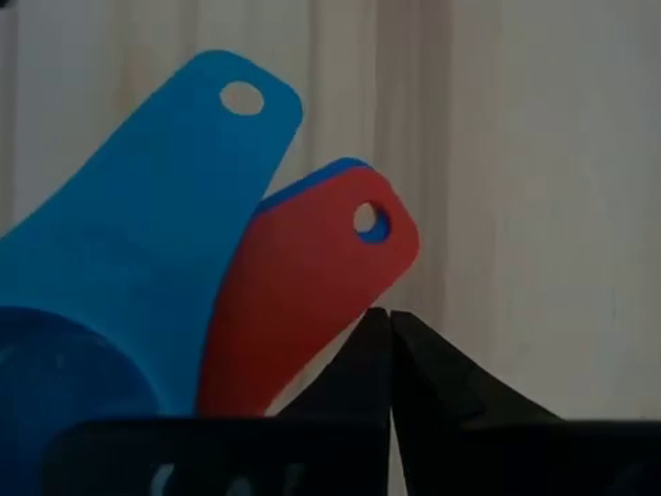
A string stretched from point column 617, row 218 to the red handle @ column 309, row 303 would measure 138 mm.
A string stretched from point column 210, row 324 to point column 614, row 55 would measure 179 mm.
A string stretched from point column 446, row 290 to point column 402, row 26 would measure 95 mm.
A string stretched from point column 430, row 181 to point column 233, row 149 would measure 86 mm.
Of point column 233, row 149 and point column 402, row 26, the camera is farther from point column 402, row 26.
The nearer to the camera, of the red handle @ column 309, row 303 and point column 430, row 181, is the red handle @ column 309, row 303.
Seen from the camera, of point column 210, row 324 and point column 617, row 218 the further one is point column 617, row 218.
